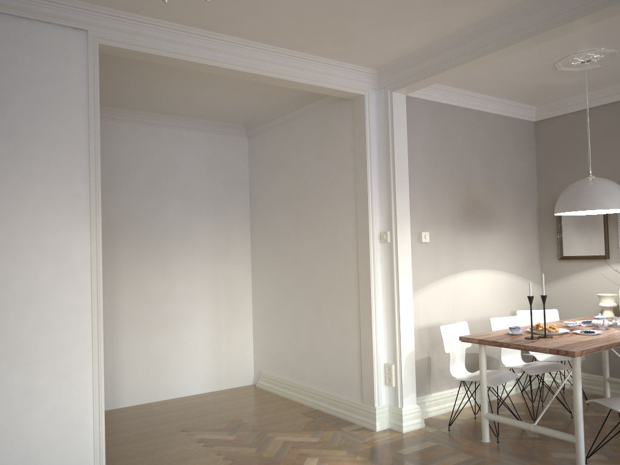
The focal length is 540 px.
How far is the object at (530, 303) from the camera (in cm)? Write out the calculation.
Endpoints: (531, 282), (528, 339)
Real size ≈ 38.6 cm
Size in the image = √((531 - 528)² + (339 - 282)²) = 57 px
Distance from the camera = focal length × real size / size in the image = 540 × 38.6 / 57 = 365.7 cm
